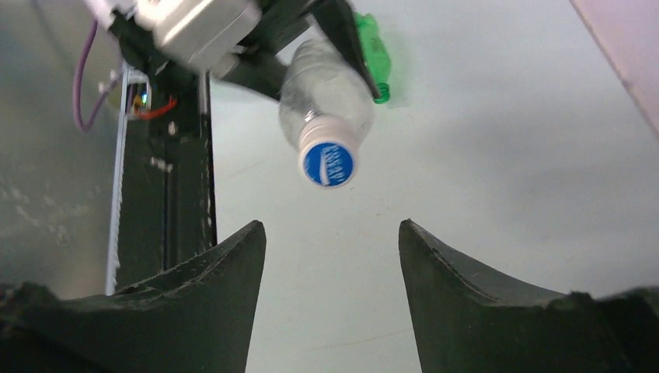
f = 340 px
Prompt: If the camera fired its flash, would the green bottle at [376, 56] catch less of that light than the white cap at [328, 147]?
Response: yes

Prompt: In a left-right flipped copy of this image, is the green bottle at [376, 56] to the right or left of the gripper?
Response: left

